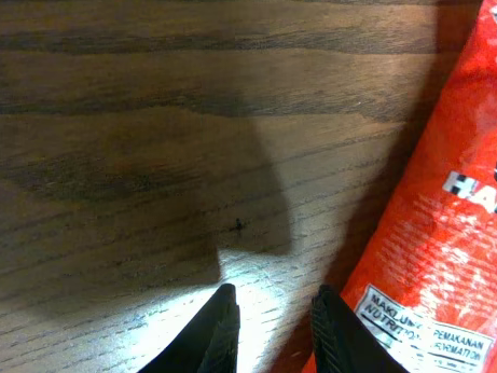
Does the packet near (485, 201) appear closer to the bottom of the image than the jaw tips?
no
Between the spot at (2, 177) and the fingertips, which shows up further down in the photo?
the fingertips
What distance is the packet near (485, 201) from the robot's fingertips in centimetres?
6.4
